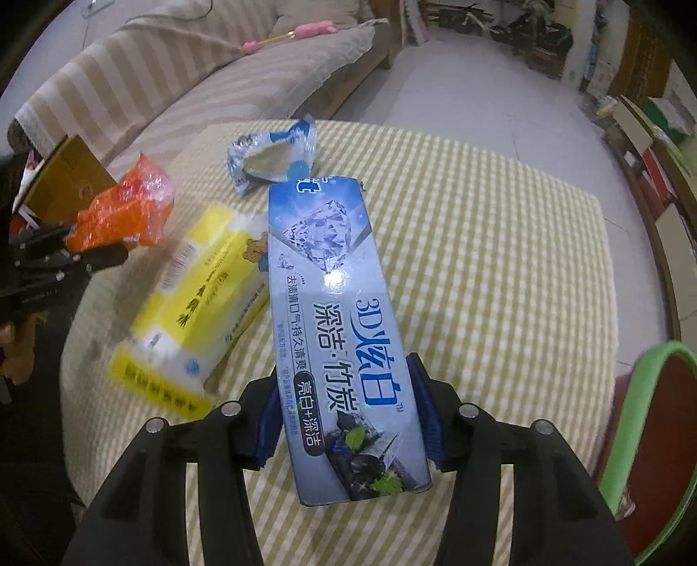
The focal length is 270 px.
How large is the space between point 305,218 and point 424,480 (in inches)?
4.42

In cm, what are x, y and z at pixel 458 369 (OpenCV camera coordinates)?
(6.6, 4.5, 14.5)

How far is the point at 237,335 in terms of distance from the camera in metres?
0.17

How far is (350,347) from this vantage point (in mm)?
90

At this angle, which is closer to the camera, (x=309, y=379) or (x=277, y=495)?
(x=309, y=379)

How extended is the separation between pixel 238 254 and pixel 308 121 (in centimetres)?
14.7

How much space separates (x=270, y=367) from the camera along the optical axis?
0.16m

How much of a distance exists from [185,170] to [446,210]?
0.31 m

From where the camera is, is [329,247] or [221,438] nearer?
[221,438]

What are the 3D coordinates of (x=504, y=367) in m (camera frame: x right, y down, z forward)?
(0.097, 0.046, 0.141)

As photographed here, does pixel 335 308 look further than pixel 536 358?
No

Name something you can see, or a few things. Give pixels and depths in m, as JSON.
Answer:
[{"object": "long blue toothpaste box", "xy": [336, 313], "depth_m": 0.095}, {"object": "torn blue-and-white wrapper", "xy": [275, 156], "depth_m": 0.213}, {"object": "yellow tissue pack", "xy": [196, 300], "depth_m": 0.148}]

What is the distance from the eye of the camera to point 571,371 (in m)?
0.13

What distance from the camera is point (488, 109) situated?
3.300 feet

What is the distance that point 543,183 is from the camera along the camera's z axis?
0.653 ft

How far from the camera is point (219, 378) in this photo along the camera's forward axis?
15.9 centimetres

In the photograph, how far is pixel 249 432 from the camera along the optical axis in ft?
0.23

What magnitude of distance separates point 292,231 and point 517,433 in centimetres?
11.4
